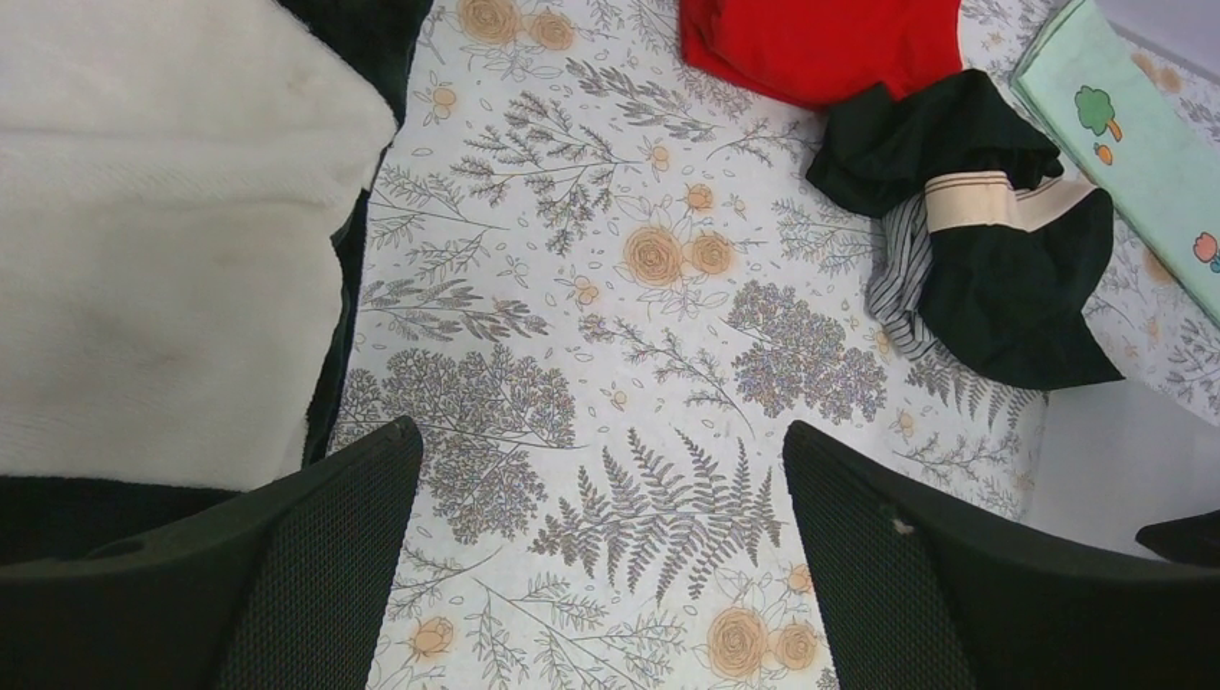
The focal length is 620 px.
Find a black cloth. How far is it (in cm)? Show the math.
Position in the image: (951, 130)
Endpoints: (813, 163), (1027, 123)
Span in the image = sqrt((1027 - 813)^2 + (163 - 123)^2) = 218 px
True span: about 14.9 cm
Distance from the camera = focal length * true span / span in the image = 620 * 14.9 / 218 = 42.4 cm
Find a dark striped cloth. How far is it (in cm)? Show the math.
Position in the image: (895, 286)
Endpoints: (895, 207), (902, 354)
Span in the image = sqrt((902 - 895)^2 + (354 - 207)^2) = 147 px
True span: about 10.4 cm
Distance from the camera = focal length * true span / span in the image = 620 * 10.4 / 147 = 43.9 cm
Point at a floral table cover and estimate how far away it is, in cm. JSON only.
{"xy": [616, 319], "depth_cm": 37.3}
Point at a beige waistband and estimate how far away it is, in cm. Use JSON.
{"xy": [971, 197], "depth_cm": 39.2}
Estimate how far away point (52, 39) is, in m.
0.13
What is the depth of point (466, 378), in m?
0.34
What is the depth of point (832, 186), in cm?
42.6
